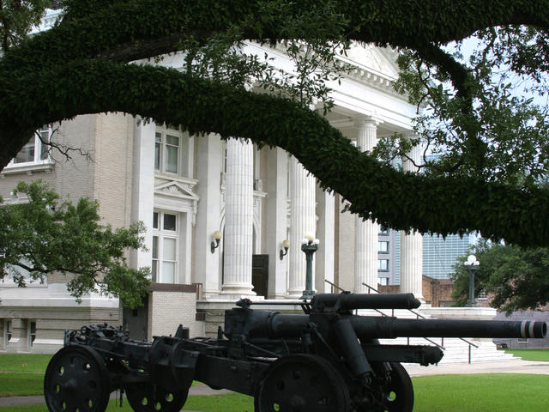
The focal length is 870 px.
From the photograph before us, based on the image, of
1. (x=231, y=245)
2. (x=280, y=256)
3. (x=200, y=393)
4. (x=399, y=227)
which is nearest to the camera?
(x=399, y=227)

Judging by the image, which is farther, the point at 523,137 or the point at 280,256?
the point at 280,256

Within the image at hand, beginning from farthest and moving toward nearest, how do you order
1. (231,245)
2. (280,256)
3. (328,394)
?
(280,256)
(231,245)
(328,394)

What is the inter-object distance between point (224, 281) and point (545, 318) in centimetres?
4032

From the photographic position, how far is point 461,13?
13273 millimetres

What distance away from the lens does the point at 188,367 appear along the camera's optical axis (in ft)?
35.2

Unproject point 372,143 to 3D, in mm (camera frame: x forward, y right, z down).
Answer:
(40156, 4533, -2870)

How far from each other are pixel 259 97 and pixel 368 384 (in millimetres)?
4532

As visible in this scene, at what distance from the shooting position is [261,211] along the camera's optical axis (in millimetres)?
39969

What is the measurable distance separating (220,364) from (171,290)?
21171 mm

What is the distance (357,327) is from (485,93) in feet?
20.0

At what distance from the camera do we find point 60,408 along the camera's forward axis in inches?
446

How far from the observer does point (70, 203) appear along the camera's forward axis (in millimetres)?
23281

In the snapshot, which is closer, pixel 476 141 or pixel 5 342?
pixel 476 141

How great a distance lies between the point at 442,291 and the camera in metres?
68.2

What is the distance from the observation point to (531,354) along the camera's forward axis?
43938mm

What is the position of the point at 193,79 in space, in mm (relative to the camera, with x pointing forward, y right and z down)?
(12328, -1148, -1793)

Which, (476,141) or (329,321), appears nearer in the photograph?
(329,321)

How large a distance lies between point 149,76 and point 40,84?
4.93 feet

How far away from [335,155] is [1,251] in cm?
1100

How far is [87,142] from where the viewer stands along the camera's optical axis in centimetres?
3231

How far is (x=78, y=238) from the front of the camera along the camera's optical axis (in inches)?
808

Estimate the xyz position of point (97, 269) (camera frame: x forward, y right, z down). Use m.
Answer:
(21.42, -4.36, 1.57)
